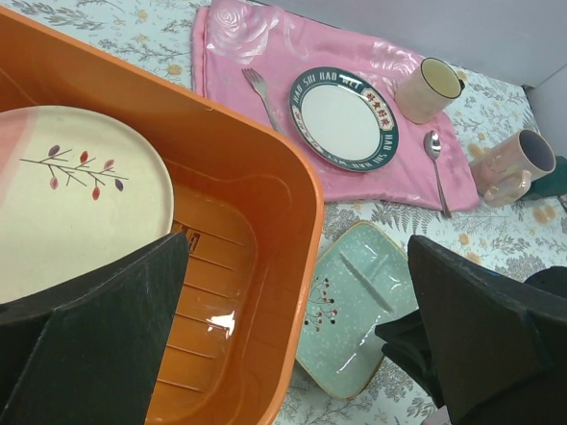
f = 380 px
**Question:** Would a move to the left bring the gripper in line with the cream plate seen at (x=86, y=189)? (Y/N)
**Answer:** Y.

